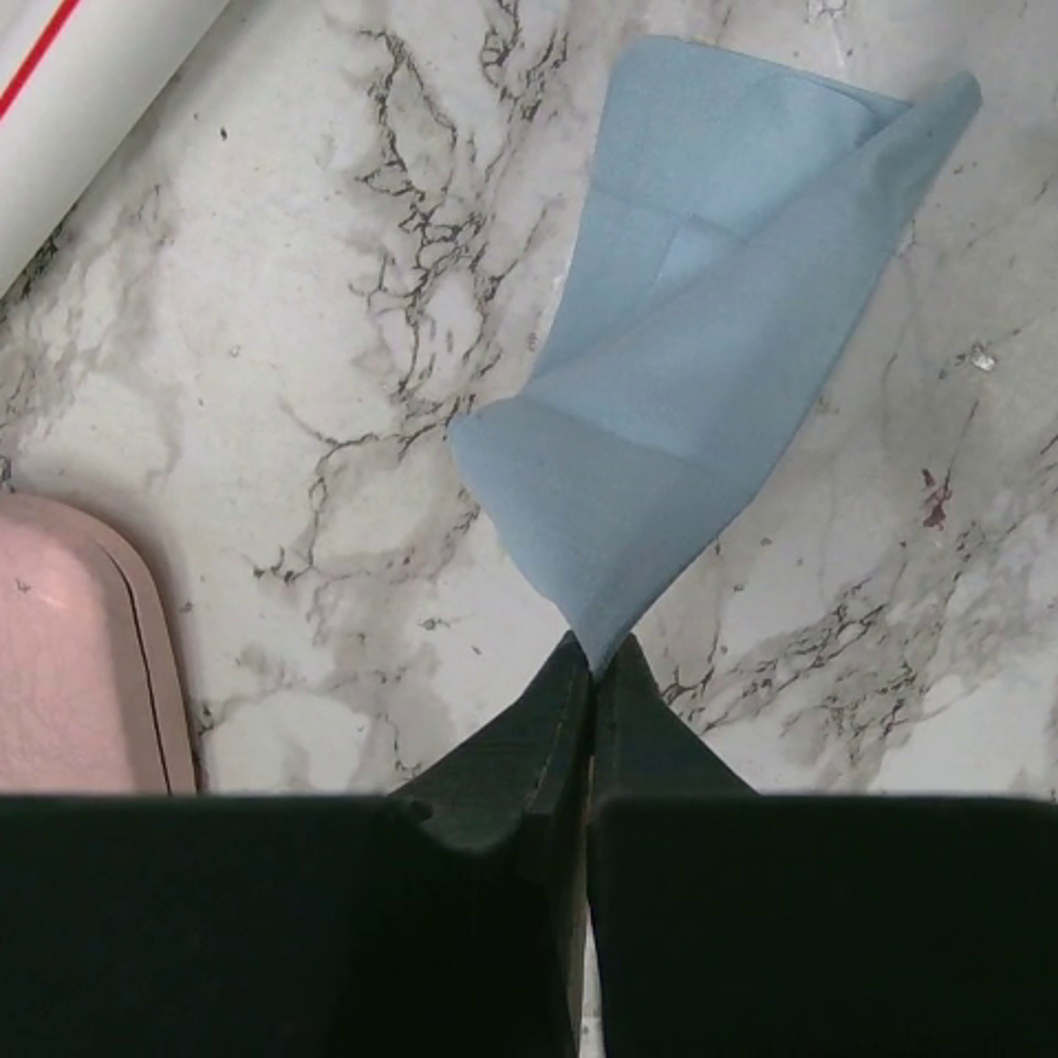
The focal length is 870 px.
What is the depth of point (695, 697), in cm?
23.4
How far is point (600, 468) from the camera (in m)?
0.154
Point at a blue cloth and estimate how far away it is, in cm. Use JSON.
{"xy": [691, 333], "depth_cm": 16.5}
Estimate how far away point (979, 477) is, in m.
0.188
